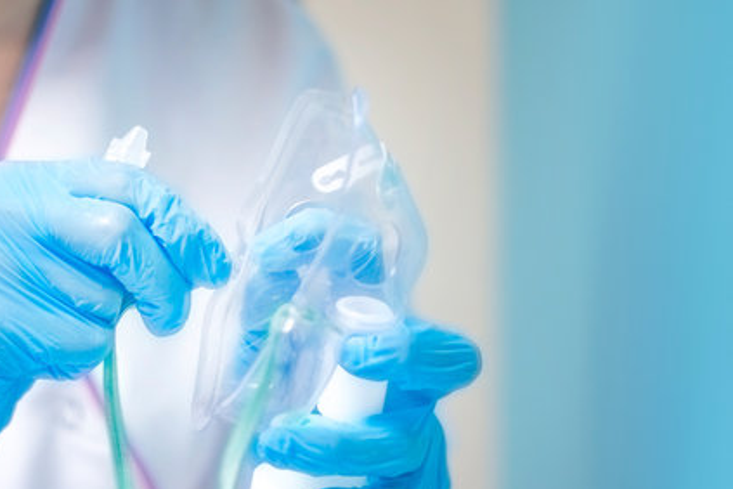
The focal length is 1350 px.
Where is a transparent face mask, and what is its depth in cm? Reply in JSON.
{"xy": [307, 262], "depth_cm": 48.0}
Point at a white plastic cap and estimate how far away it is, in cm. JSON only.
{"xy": [333, 406], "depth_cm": 45.8}
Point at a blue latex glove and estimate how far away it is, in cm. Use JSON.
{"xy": [32, 302], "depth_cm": 46.4}
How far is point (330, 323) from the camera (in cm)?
46.3
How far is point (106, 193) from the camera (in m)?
0.462
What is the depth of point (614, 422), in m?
0.558
